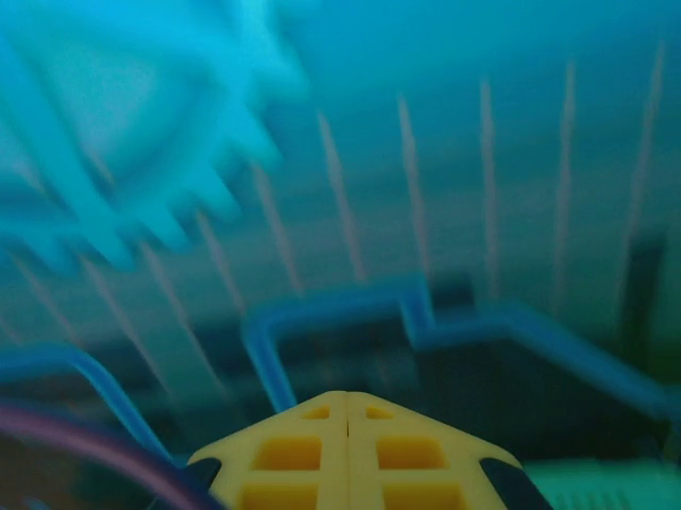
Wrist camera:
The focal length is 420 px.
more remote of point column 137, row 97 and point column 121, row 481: point column 121, row 481
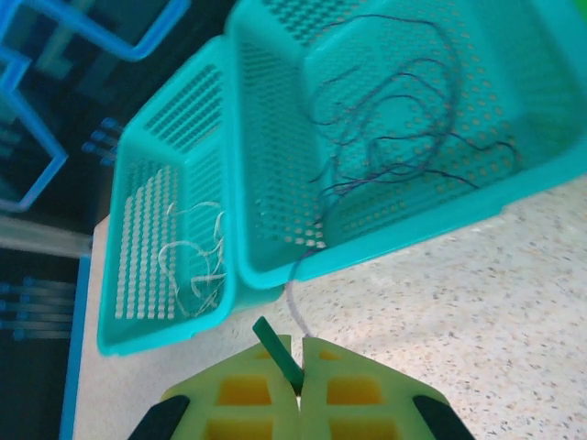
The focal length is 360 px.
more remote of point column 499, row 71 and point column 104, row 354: point column 104, row 354
